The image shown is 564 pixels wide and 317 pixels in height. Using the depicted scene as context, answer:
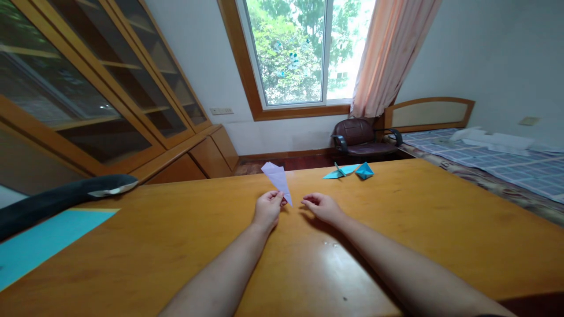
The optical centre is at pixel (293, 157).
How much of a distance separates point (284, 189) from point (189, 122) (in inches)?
53.00

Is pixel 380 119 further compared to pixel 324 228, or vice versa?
pixel 380 119

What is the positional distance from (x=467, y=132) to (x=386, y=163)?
5.879 ft

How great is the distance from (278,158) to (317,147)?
604 millimetres

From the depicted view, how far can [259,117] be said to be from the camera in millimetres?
1604

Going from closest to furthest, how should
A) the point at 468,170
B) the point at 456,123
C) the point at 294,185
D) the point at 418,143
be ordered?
the point at 294,185 → the point at 468,170 → the point at 418,143 → the point at 456,123

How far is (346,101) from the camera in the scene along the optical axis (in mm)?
1685

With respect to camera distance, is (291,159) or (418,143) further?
(291,159)

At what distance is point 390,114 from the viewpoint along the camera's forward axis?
1.575 m

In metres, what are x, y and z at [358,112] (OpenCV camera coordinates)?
(0.799, -0.744, 1.699)

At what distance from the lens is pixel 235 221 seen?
41.2cm

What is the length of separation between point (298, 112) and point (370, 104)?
809mm

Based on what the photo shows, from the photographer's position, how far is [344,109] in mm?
1684

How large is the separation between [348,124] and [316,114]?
0.428m

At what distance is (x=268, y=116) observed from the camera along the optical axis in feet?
5.267

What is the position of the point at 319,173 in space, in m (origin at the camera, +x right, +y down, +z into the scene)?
(0.112, 0.089, 0.590)

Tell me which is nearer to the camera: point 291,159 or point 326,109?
point 326,109

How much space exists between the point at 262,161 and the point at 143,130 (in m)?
1.254

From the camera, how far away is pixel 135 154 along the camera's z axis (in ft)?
2.734

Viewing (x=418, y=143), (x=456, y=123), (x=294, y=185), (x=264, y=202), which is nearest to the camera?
(x=264, y=202)

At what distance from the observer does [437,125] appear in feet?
5.508

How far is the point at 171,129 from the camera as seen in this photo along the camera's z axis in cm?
166.5

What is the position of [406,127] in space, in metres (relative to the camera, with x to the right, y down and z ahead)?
(1.391, -0.503, 1.696)
